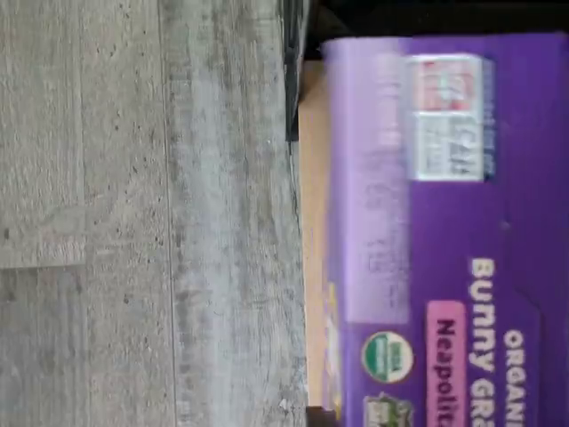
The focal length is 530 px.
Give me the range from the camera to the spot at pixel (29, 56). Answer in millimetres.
375
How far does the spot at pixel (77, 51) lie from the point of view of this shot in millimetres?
377
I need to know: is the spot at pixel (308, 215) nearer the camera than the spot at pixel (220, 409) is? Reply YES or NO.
YES.
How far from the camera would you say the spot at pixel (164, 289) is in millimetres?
372
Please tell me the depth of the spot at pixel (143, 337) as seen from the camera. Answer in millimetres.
370
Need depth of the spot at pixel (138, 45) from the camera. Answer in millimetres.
379
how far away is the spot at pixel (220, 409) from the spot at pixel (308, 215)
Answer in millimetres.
158
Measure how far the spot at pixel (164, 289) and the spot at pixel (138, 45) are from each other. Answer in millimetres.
172
